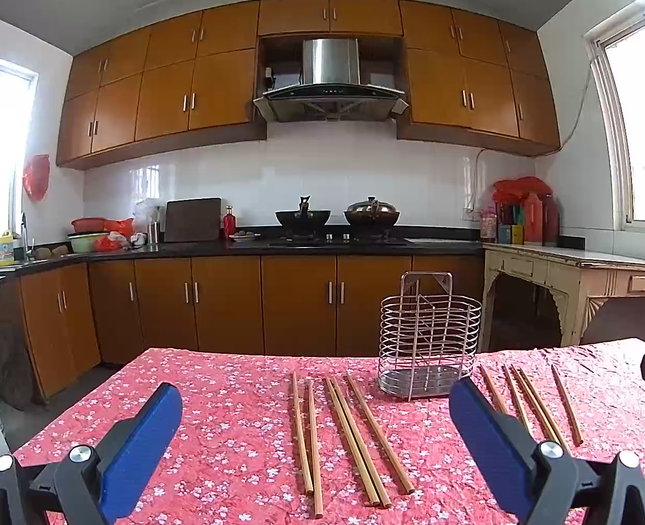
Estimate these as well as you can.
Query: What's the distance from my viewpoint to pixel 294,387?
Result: 0.4 m
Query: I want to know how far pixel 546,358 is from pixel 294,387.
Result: 0.5 m
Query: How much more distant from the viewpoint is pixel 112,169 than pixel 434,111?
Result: 0.4 m
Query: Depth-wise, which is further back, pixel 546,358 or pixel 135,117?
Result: Pixel 135,117
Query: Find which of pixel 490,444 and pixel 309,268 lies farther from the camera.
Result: Pixel 309,268
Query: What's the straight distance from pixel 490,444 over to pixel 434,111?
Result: 1.9 m
